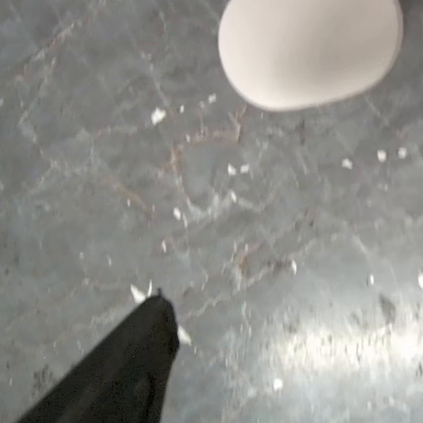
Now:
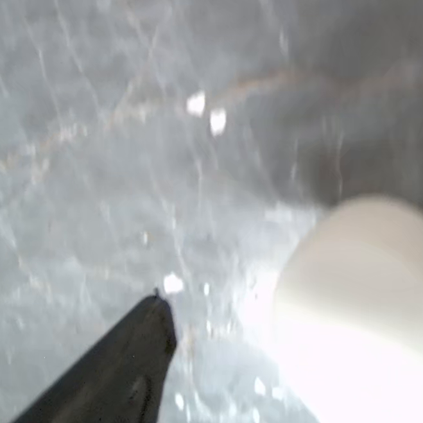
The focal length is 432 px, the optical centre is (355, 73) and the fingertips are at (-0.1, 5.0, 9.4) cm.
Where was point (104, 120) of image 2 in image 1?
[93, 9]
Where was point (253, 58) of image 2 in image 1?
out of view
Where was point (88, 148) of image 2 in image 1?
[83, 35]
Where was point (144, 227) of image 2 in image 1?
[131, 80]
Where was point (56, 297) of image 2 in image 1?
[73, 169]
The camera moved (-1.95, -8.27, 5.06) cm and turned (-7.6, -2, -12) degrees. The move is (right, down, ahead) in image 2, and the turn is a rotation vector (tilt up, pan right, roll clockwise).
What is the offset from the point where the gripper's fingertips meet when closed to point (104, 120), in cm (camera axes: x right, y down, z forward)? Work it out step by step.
Match in image 1: (93, 9)
Lens distortion: small
Corrected for the turn = (93, 9) rotated by (7.6, 2, 12) degrees = (129, -102)
Parallax in y = -102 - 120 = -222 px
Pixels from centre = -102 - 73 = -175 px
Depth = (focal length * move down - pixels from centre * move ahead) / parallax = (432 * (-8.27) - (-175) * 5.06) / (-222) = (-3572.64 - (-885.5)) / (-222) = -2687.14 / (-222) = 12.1 cm
Right of the camera = (x - centre x) * depth / focal length = (104 - 355) * 12.1 / 432 = -7.0 cm
Down from the camera = (y - centre y) * depth / focal length = (120 - 73) * 12.1 / 432 = 1.3 cm
Offset = (right, down, depth) - fingertips = (-7.0, 1.3, 12.1) - (-0.1, 5.0, 9.4) = (-6.9, -3.7, 2.7) cm
Would closing now pinch that exact spot? no
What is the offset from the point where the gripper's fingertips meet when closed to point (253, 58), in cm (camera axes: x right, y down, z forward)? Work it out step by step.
Match in image 1: out of view, so can't triangulate
Estimated depth: about 10.8 cm
Right of the camera = (x - centre x) * depth / focal length = (253 - 355) * 10.8 / 432 = -2.6 cm
Down from the camera = (y - centre y) * depth / focal length = (58 - 73) * 10.8 / 432 = -0.4 cm
Offset = (right, down, depth) - fingertips = (-2.6, -0.4, 10.8) - (-0.1, 5.0, 9.4) = (-2.5, -5.4, 1.4) cm
Would closing now pinch that exact spot? no
